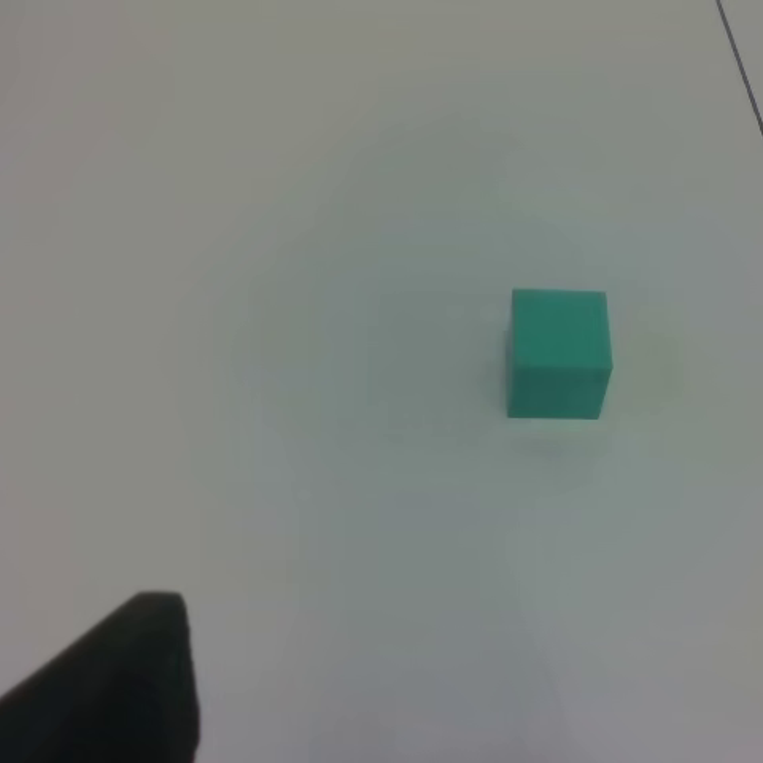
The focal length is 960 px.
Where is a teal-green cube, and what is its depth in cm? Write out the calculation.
Position in the image: (560, 350)
Edges: (559, 416), (562, 291)
Size in the image = sqrt((562 - 559)^2 + (416 - 291)^2) = 125 px
Real size: about 5.2 cm
Depth = focal length * real size / size in the image = 960 * 5.2 / 125 = 39.9 cm
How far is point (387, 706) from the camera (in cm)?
33.4
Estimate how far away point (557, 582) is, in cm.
36.2
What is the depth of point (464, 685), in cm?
33.9
